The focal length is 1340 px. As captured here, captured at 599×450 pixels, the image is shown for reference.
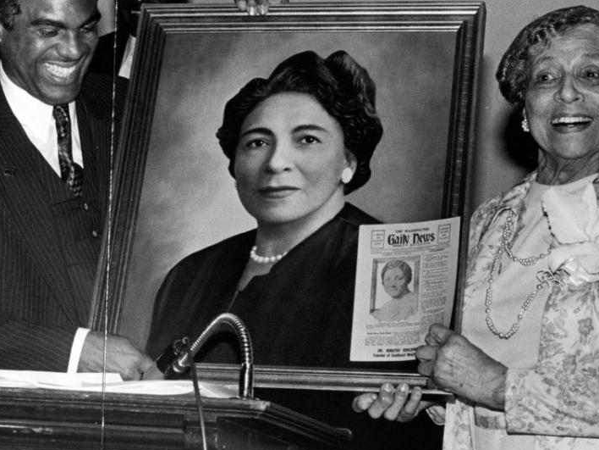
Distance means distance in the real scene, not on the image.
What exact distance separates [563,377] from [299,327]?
63 centimetres

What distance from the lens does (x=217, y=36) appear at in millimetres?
3308

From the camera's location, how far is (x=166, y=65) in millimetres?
3275

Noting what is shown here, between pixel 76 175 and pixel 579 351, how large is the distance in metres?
1.18

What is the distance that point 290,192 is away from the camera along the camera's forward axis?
10.5ft

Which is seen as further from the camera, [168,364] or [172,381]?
[168,364]

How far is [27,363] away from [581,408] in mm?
1121

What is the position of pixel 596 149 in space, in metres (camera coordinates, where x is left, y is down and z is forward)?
(-0.66, -0.17, 2.97)

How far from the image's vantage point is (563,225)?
2.91 meters

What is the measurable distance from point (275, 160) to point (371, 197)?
9.8 inches

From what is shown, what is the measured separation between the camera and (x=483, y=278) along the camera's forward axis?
3027 millimetres

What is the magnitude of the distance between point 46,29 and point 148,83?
14.5 inches

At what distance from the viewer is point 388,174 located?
125 inches

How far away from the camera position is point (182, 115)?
128 inches

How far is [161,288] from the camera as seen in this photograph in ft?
10.2

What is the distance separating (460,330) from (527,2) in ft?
5.95

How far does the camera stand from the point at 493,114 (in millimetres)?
4477

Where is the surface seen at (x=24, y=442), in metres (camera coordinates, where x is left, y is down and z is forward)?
(0.48, 0.38, 2.33)

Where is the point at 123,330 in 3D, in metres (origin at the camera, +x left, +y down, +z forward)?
(0.40, 0.24, 3.02)

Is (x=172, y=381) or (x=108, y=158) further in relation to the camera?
(x=108, y=158)
